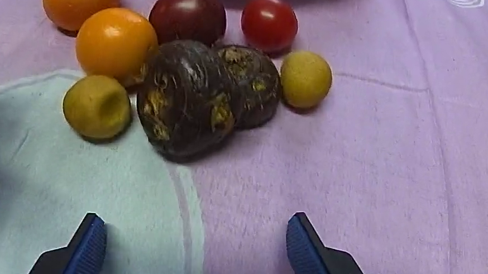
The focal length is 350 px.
Moving the dull yellow-brown fruit at (96,107) over to the red tomato at (267,19) requires a horizontal shift in the frame to the right.
Left/right direction to push the dull yellow-brown fruit at (96,107) to the dark wrinkled fruit at (257,80): right.
Looking at the image, the red tomato at (267,19) is positioned relative to the dark wrinkled fruit at (257,80) in this vertical direction: up.
